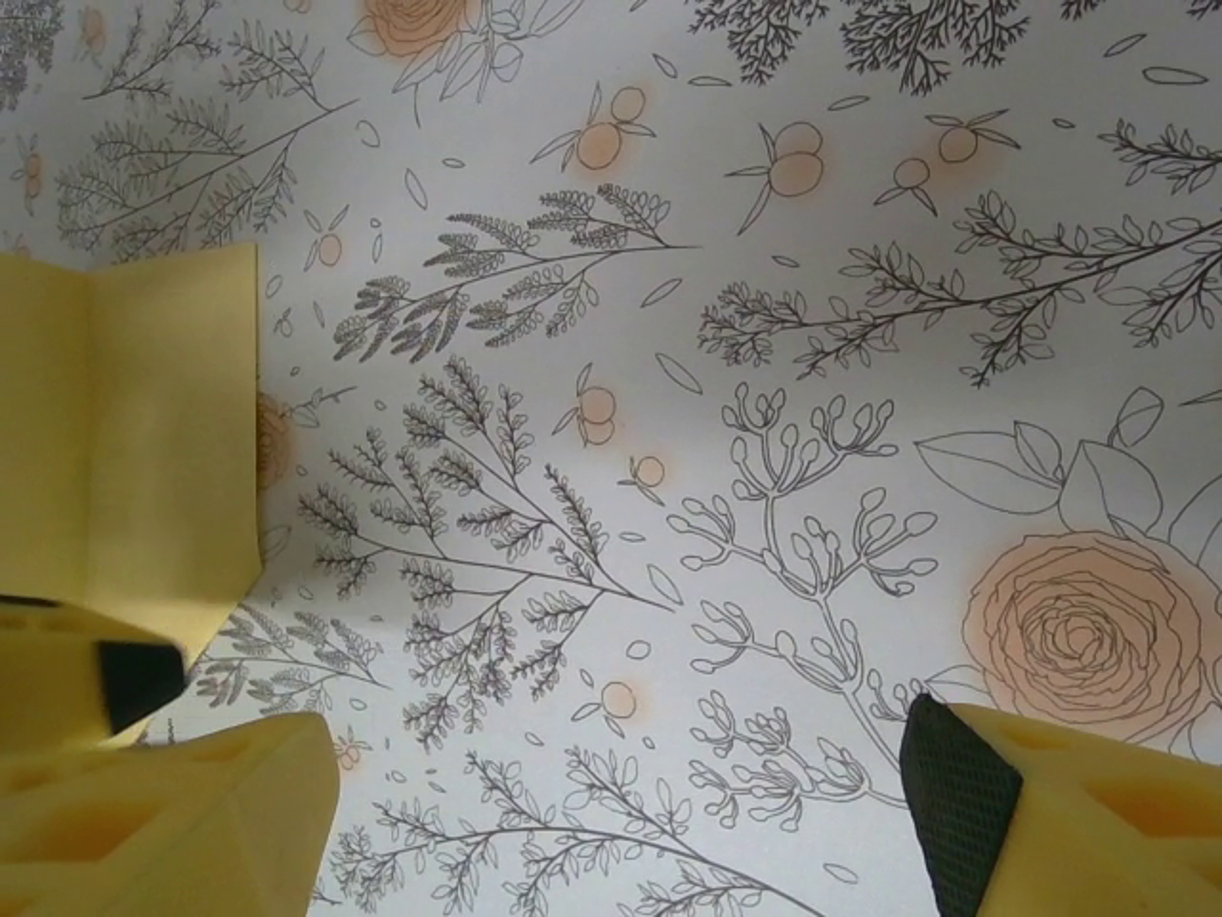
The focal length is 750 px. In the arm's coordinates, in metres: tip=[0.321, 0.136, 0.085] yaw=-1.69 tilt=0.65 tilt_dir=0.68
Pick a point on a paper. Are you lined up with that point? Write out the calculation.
Paper: pixel (163, 430)
Spot straight below the gripper: (786, 624)
Offset right in the picture ≈ -0.213 m
Offset up in the picture ≈ 0.047 m
Picture right, in the arm's axes = (cos(yaw), sin(yaw)) = (cos(-1.69), sin(-1.69)) = (-0.119, -0.993)
Picture up, in the arm's axes = (-sin(yaw), cos(yaw)) = (0.993, -0.119)
Move = offset right · picture right + offset up · picture up = -0.213 · (-0.119, -0.993) + 0.047 · (0.993, -0.119) = (0.072, 0.206) m
Goal = tip + move = (0.321, 0.136) + (0.072, 0.206) = (0.393, 0.342) m
Distance to move = √(0.072² + 0.206²) = 0.218 m
Lined up (within 0.02 m)? 0.218 ≥ 0.02, so no
